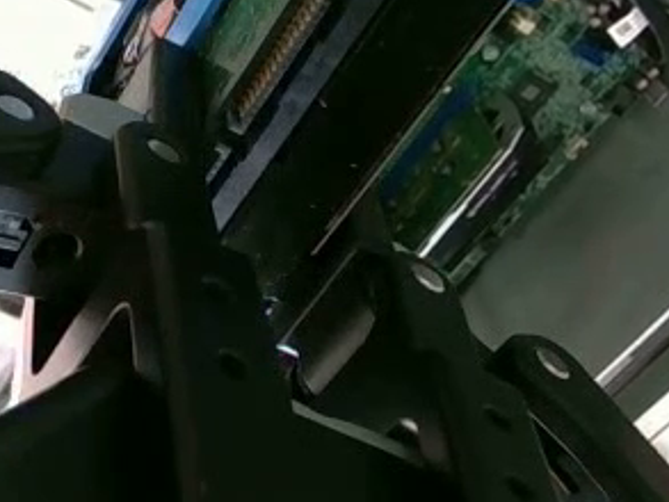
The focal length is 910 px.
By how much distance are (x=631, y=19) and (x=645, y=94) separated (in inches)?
4.09

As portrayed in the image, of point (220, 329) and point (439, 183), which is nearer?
point (220, 329)

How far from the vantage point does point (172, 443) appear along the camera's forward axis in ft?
0.238

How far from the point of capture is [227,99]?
133 mm

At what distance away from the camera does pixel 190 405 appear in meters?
0.075

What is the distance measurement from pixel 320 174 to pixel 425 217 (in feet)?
1.123

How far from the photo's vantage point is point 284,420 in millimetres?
80

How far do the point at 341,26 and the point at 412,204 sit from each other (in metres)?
0.367

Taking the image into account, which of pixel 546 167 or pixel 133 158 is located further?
pixel 546 167

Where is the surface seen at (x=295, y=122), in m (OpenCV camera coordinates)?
(-0.006, -0.019, 0.130)

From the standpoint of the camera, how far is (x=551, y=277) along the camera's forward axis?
51.1cm

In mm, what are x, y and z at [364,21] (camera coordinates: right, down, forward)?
(4, -31, 124)

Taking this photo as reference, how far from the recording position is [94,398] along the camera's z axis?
80mm

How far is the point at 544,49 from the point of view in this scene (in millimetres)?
487

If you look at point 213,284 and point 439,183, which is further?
point 439,183

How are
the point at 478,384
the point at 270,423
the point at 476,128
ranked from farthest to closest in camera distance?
1. the point at 476,128
2. the point at 478,384
3. the point at 270,423

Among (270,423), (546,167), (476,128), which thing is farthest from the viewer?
(546,167)

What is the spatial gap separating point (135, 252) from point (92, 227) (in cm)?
1.8

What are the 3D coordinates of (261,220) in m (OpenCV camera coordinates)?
(-0.011, -0.005, 0.136)

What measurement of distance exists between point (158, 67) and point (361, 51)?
37 mm

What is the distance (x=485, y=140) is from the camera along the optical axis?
1.488 ft

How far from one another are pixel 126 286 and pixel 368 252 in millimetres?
44

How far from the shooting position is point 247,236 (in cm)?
13.7
